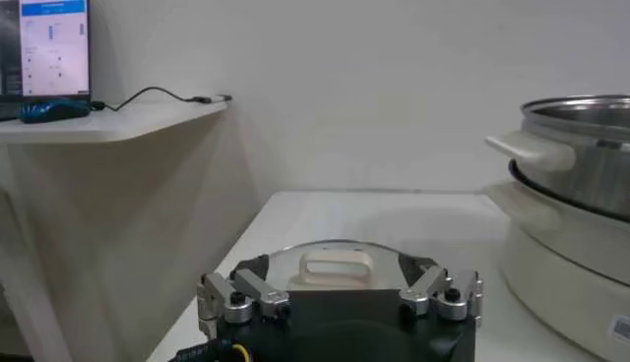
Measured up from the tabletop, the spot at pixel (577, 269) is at 8.7 cm.
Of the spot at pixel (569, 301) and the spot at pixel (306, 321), the spot at pixel (306, 321) is higher.
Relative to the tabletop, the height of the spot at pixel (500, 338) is 0.0 cm.
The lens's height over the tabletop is 27.6 cm.
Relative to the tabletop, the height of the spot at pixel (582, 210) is 14.8 cm.
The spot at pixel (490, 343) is 0.0 cm above the tabletop.
